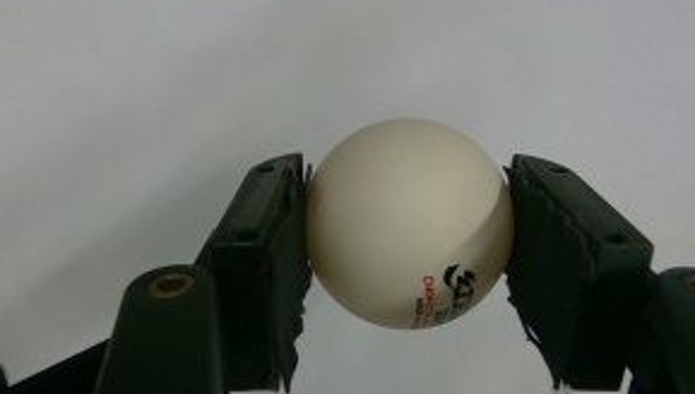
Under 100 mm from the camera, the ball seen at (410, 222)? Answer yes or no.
yes
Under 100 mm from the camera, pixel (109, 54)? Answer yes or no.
no
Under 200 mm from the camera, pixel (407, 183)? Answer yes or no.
yes
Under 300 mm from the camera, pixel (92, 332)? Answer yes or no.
yes
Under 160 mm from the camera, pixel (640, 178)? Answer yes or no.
no
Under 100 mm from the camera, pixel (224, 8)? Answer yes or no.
no
